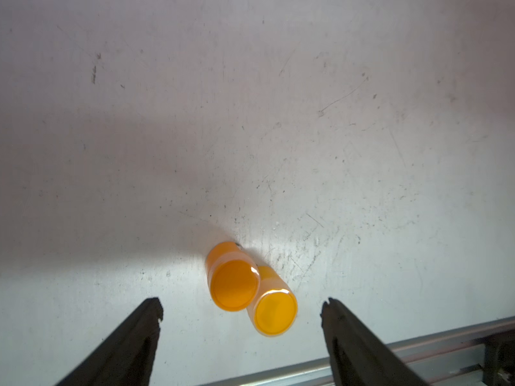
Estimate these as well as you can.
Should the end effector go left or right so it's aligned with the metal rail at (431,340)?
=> Right!
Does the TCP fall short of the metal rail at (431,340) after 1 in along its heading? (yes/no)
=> yes
